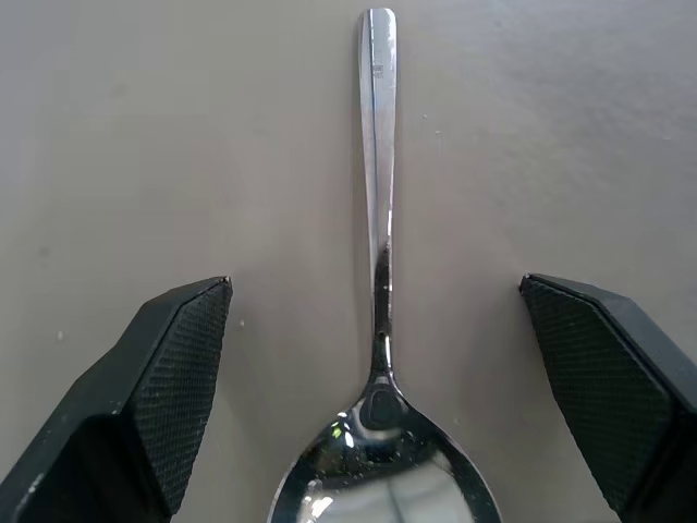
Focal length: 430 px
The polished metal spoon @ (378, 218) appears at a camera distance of 0.105 m.
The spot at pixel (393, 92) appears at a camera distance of 0.112 m.
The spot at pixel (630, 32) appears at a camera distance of 0.114 m.
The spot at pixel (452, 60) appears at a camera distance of 0.117 m.
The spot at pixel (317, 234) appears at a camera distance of 0.109 m.
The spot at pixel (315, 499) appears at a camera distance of 0.088 m.
